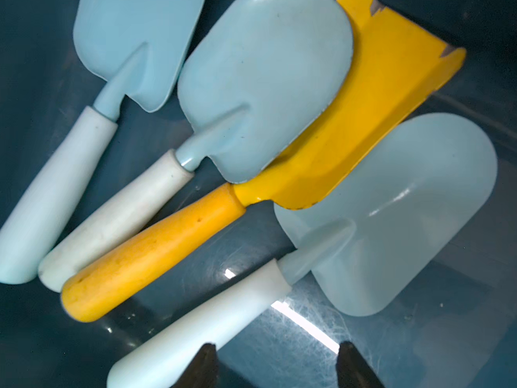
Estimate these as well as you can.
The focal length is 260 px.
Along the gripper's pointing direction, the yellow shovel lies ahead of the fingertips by 65 millimetres.
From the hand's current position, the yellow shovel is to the right.
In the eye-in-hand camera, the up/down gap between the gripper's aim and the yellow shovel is 89 millimetres up.
